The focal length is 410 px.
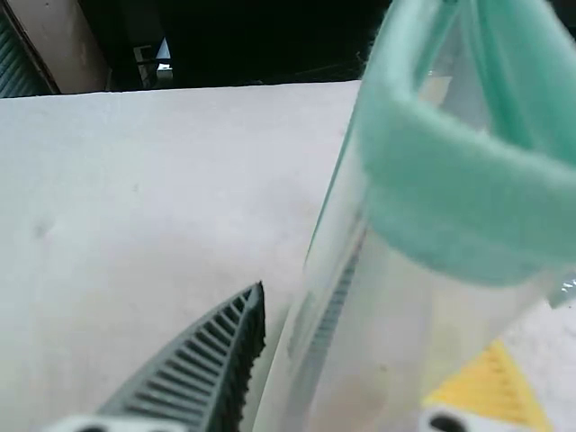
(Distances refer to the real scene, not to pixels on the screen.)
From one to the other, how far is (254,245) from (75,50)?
3.549ft

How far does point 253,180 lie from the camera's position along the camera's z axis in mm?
349

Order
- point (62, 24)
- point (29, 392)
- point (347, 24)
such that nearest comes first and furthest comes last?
point (29, 392), point (347, 24), point (62, 24)

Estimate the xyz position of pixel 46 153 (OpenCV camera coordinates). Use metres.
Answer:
(-0.217, -0.057, 0.367)

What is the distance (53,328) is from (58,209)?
0.11 m

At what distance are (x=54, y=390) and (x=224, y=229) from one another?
14.4cm

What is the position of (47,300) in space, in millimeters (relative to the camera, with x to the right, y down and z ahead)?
(-156, 54, 264)

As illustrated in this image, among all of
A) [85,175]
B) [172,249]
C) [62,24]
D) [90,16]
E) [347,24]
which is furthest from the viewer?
[90,16]

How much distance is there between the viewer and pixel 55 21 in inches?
39.79

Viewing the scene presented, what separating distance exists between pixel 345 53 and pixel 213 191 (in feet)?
1.50

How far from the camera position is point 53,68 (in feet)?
3.12

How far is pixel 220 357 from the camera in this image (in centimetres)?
10.0

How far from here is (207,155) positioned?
37.0 cm

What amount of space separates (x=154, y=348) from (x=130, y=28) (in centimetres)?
143.7

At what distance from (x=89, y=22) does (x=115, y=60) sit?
146 millimetres

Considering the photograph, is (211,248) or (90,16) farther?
(90,16)

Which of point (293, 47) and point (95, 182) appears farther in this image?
point (293, 47)

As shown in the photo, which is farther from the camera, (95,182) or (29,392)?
(95,182)

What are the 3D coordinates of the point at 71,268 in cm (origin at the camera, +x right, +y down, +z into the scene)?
(-14.9, 3.6, 28.1)

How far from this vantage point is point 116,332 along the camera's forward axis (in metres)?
0.25

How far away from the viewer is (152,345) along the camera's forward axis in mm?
244

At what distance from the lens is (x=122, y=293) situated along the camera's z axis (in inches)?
10.55

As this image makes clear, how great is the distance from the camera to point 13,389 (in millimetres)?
224
